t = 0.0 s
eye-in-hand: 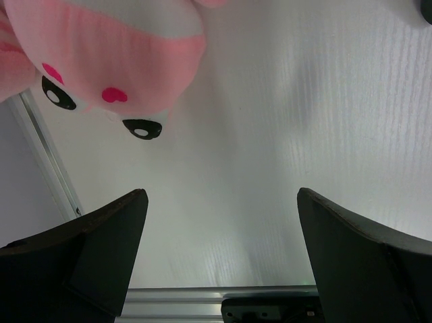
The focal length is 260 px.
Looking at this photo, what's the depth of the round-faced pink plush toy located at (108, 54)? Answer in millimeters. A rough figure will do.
134 millimetres
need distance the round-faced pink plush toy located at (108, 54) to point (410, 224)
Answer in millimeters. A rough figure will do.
274 millimetres
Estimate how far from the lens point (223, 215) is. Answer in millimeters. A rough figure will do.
258 millimetres
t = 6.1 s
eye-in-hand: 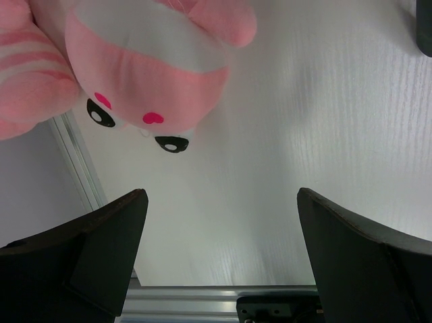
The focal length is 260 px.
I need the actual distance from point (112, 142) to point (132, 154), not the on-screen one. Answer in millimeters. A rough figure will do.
23 millimetres
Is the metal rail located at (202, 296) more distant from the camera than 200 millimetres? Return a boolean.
true
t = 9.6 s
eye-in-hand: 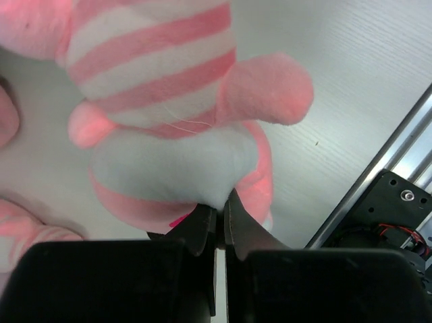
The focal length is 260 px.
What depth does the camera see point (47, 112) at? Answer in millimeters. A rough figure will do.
358 millimetres
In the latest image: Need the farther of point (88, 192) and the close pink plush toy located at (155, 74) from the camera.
point (88, 192)
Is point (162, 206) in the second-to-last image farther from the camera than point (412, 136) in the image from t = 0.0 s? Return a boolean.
true
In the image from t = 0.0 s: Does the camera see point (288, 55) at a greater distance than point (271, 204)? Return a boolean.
false
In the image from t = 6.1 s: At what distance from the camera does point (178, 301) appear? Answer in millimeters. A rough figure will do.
354 millimetres
